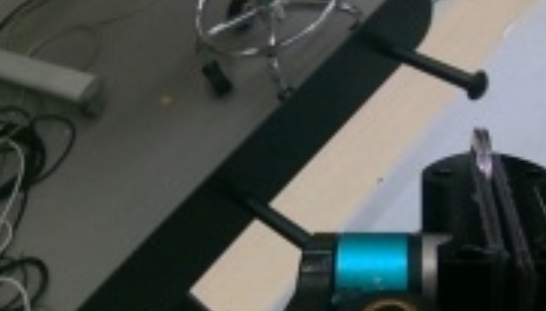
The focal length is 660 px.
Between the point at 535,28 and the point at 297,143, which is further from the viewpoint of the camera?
the point at 535,28

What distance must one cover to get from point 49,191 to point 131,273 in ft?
4.47

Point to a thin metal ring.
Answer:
(481, 149)

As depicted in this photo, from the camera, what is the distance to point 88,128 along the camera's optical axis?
1.56m

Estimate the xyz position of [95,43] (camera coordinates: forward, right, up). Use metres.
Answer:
(1.737, -0.419, 0.271)

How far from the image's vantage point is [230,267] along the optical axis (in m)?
0.42

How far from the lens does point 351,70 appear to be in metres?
0.20

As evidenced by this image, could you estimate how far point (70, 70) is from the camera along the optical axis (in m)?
1.59

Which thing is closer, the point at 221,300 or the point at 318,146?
the point at 318,146

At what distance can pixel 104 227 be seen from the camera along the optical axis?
137.3 centimetres

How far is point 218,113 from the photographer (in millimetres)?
1448

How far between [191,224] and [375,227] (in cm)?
22.0

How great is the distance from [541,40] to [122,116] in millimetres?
1230

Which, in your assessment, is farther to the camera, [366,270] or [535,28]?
[535,28]

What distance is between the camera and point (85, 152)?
151.7 centimetres

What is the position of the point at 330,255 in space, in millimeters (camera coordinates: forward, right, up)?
(87, 8, -13)

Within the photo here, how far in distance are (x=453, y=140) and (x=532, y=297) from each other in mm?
338

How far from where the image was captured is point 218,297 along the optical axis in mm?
412
